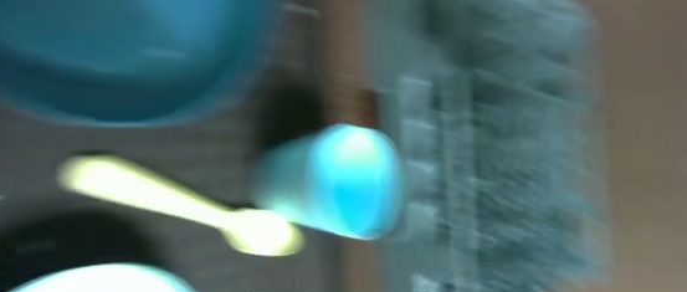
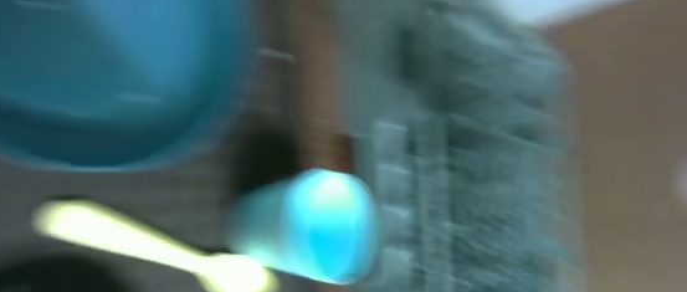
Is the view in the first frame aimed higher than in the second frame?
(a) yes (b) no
b

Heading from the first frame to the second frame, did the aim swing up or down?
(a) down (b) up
b

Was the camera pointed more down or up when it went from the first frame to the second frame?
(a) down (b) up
b

